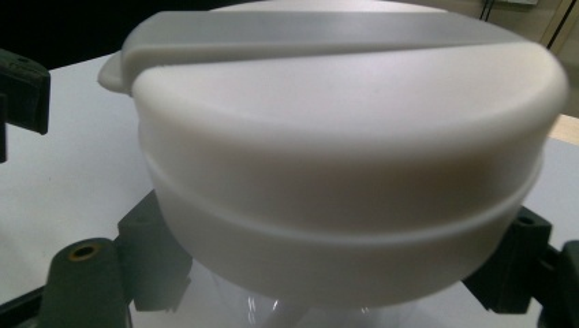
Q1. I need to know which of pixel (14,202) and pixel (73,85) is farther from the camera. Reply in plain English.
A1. Pixel (73,85) is the farther one.

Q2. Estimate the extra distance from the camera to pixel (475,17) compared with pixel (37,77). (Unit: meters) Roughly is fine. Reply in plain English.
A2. Around 0.98 meters deeper.

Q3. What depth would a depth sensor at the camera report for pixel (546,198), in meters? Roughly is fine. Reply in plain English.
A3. 0.18 meters.

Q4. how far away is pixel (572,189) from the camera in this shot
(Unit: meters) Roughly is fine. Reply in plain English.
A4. 0.19 meters.

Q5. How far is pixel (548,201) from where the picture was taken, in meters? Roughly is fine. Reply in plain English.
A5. That's 0.18 meters.

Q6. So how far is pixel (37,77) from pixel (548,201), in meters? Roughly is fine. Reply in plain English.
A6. About 0.28 meters.

